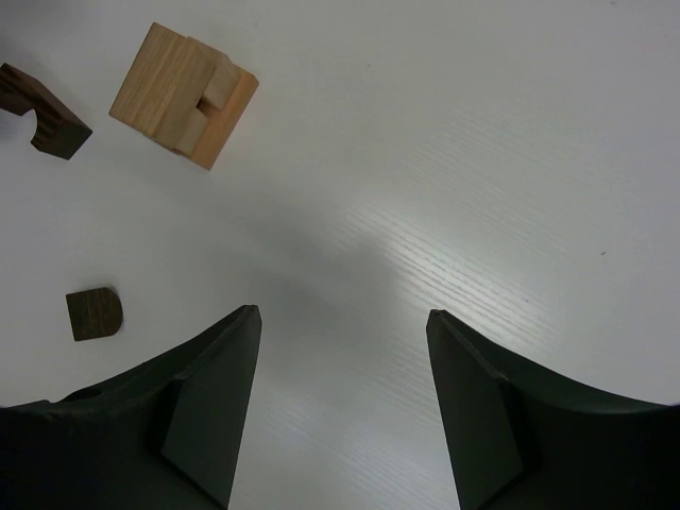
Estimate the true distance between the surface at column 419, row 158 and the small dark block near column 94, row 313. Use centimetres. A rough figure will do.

26 centimetres

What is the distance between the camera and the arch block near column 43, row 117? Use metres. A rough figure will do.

0.29 metres

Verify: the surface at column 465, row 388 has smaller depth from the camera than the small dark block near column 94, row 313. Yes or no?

yes

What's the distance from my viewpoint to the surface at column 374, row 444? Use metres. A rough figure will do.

0.30 metres

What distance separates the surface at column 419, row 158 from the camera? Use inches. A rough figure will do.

12 inches

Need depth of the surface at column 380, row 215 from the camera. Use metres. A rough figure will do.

0.30 metres

